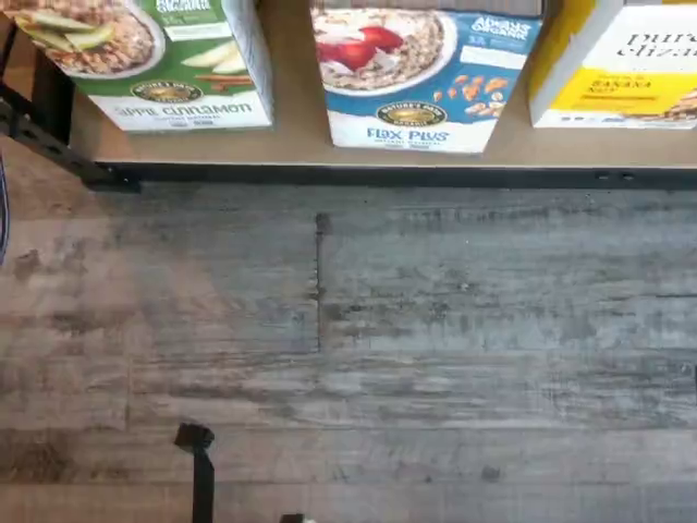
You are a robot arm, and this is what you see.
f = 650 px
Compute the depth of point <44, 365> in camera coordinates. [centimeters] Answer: 62.1
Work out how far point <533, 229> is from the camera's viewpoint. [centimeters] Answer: 61.5
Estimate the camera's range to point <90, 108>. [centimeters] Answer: 55.8
